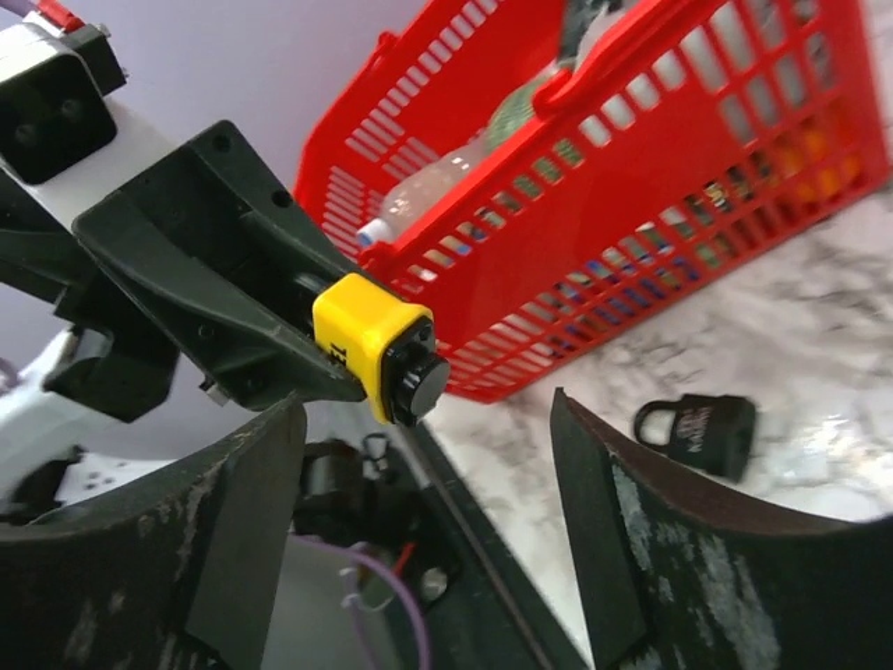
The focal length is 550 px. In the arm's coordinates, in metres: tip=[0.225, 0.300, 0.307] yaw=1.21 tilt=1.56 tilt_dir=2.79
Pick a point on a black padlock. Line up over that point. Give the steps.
Black padlock: pixel (712, 433)
Going straight down, the gripper lands at: (817, 595)
Gap right in the picture ≈ -0.016 m
Gap up in the picture ≈ 0.098 m
Picture right, in the arm's axes = (cos(yaw), sin(yaw)) = (cos(1.21), sin(1.21)) = (0.353, 0.936)
Picture up, in the arm's axes = (-sin(yaw), cos(yaw)) = (-0.936, 0.353)
Move = gap right × picture right + gap up × picture up = -0.016 × (0.353, 0.936) + 0.098 × (-0.936, 0.353) = (-0.097, 0.020) m
Goal = tip + move = (0.225, 0.300) + (-0.097, 0.020) = (0.128, 0.320) m
Length of the move = √((-0.097)² + 0.020²) = 0.099 m
Already lined up (within 0.02 m)? 0.099 ≥ 0.02, so no
